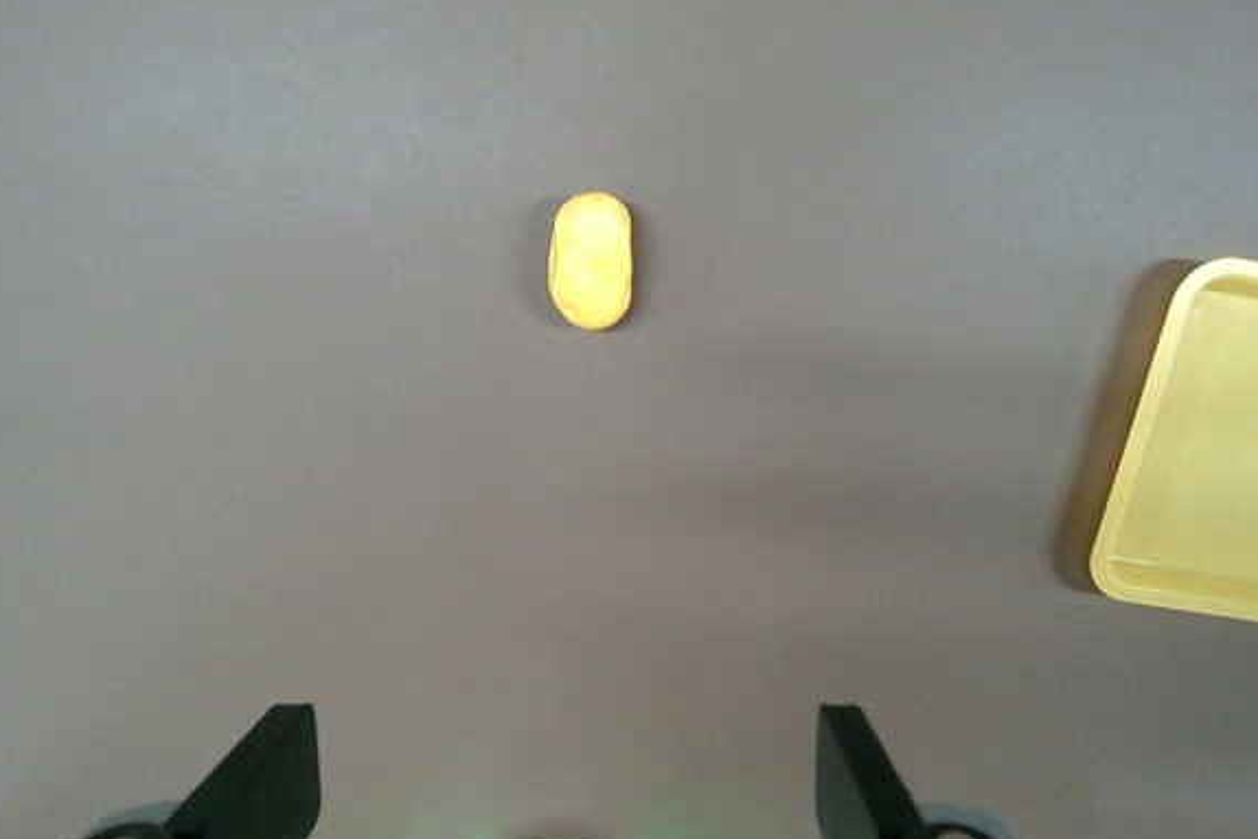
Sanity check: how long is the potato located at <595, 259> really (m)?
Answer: 0.092m.
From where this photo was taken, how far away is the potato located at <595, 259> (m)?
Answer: 0.562m.
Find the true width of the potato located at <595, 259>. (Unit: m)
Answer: 0.060m.
